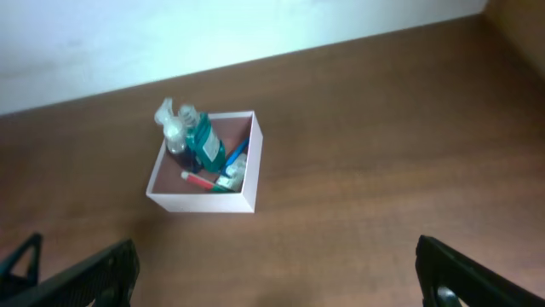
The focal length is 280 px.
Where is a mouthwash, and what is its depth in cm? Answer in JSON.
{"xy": [203, 141], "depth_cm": 54.7}
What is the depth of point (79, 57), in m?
0.78
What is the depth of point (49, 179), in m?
0.72
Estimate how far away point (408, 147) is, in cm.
57.8
